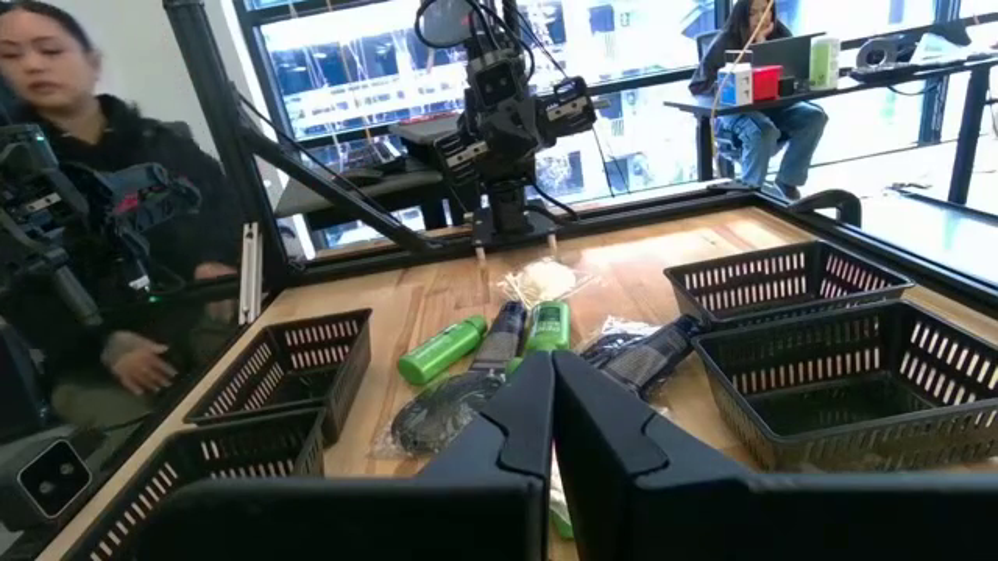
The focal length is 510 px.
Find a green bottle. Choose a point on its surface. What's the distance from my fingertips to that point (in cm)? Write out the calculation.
Where the fingertips would meet: pixel (557, 367), depth ≈ 10.9 cm
Green bottle: pixel (456, 342), depth ≈ 47.7 cm
Forward = object depth - fingertip depth = 47.7 - 10.9 = 36.8 cm
Right of the fingertips ≈ -6.0 cm
Down from the fingertips ≈ 3.9 cm
Distance = √(forward² + right² + down²) = √(36.8² + (-6.0)² + 3.9²) = 37.5 cm
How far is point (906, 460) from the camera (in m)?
0.27
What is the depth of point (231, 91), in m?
0.67
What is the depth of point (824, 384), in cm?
35.9
